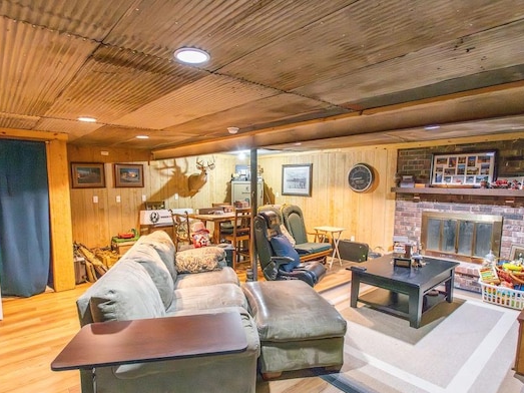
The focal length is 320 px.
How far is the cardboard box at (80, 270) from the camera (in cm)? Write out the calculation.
Endpoints: (78, 256), (81, 283)
Physical size ≈ 39.0 cm
Apparent size = sqrt((81 - 78)^2 + (283 - 256)^2) = 27 px
Distance from the camera = focal length * physical size / apparent size = 320 * 39.0 / 27 = 462.2 cm
